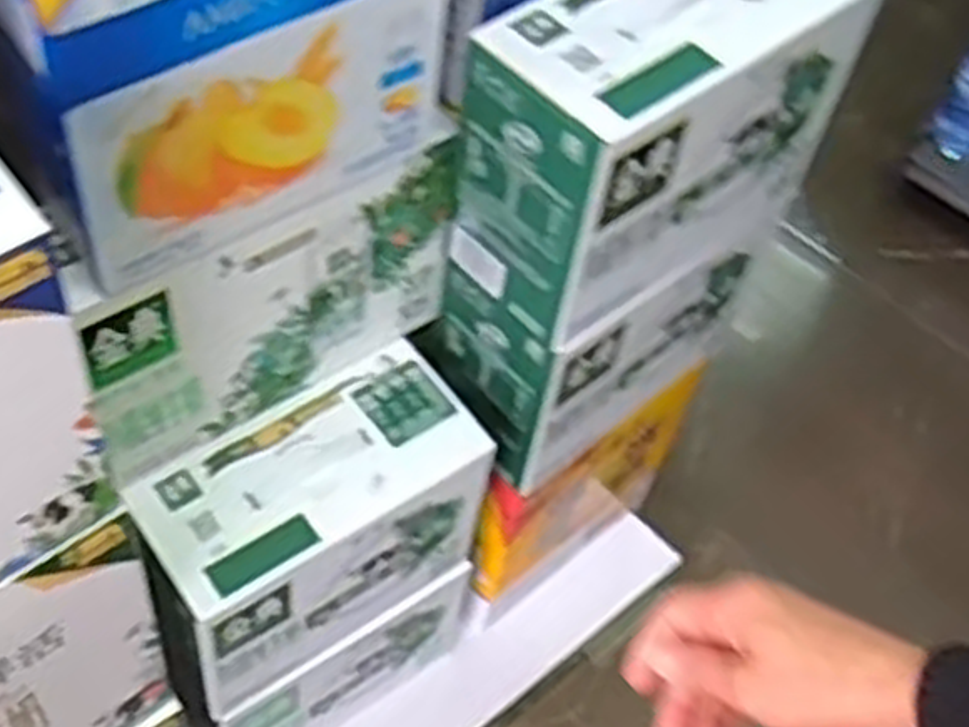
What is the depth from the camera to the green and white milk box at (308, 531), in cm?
104.3
